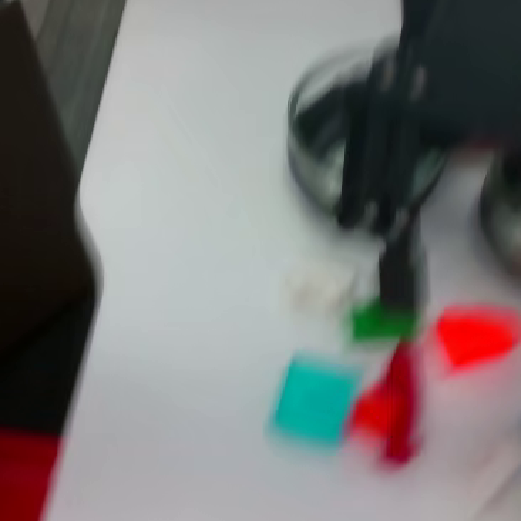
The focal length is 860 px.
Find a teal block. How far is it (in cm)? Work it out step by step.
Position in the image: (319, 389)
Edge pixels: (305, 439), (328, 361)
Apparent span = sqrt((328 - 305)^2 + (439 - 361)^2) = 81 px
Real span ≈ 3.4 cm
Distance from the camera = focal length * real span / apparent span = 860 * 3.4 / 81 = 36.1 cm
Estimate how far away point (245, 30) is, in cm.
45.7
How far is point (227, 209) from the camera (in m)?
0.409
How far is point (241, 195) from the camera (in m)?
0.411
